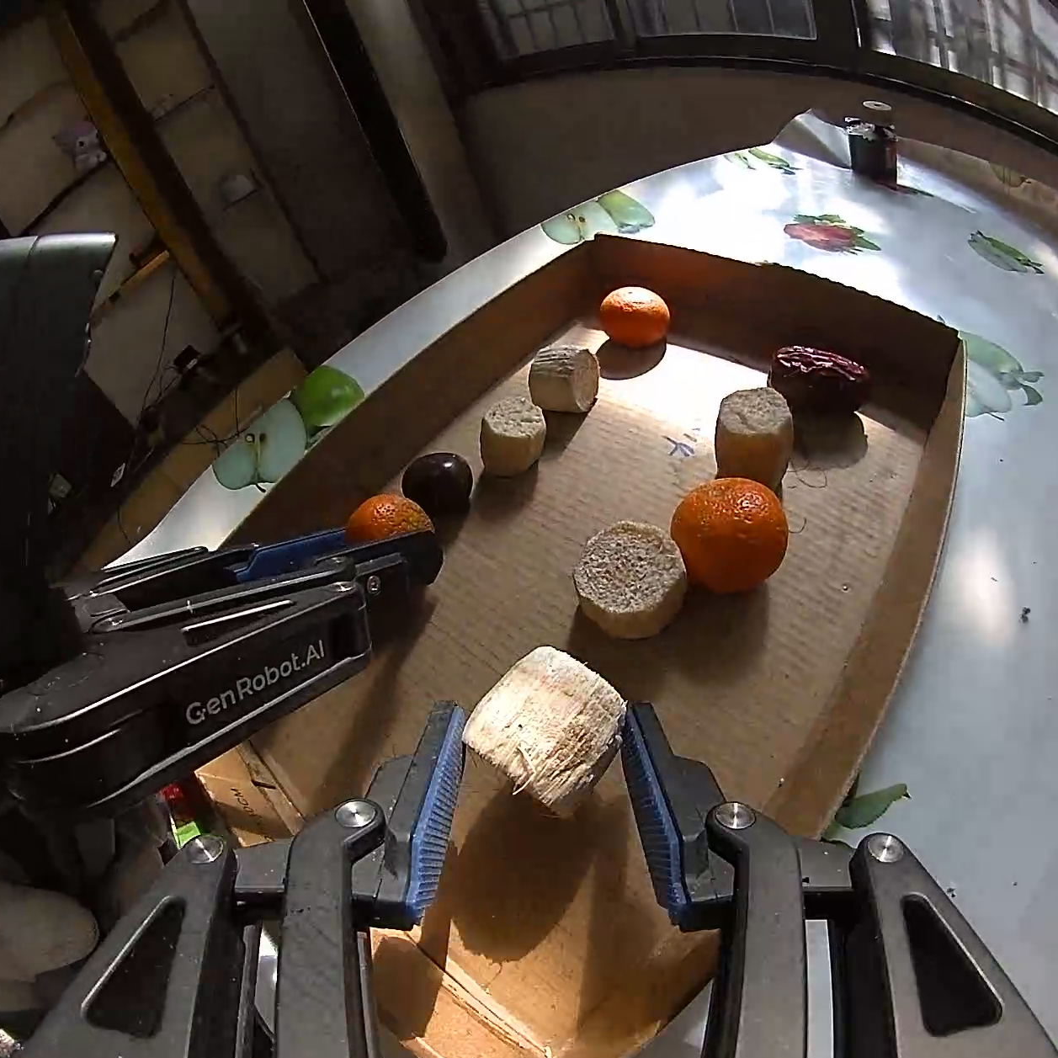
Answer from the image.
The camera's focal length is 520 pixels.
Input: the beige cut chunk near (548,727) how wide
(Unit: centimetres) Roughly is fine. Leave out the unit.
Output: 3
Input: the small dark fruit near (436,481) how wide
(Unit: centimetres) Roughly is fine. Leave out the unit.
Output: 3
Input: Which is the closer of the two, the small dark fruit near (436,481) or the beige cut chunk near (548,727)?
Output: beige cut chunk
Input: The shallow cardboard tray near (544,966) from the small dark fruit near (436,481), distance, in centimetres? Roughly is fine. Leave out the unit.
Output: 16
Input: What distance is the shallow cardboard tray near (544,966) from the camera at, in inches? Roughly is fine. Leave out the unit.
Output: 4
